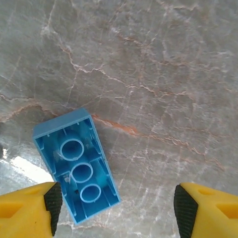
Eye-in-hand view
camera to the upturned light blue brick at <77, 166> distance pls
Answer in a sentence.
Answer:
I'd estimate 4.5 in.
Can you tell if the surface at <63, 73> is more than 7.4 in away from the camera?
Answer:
No
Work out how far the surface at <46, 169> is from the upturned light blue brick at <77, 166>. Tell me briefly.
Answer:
Somewhere around 1.1 in.
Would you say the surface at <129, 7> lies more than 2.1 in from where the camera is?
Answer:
Yes
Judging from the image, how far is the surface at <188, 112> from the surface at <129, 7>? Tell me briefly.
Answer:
Somewhere around 3.5 in.
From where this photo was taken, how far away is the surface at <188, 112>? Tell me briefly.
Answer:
6.2 in from the camera.
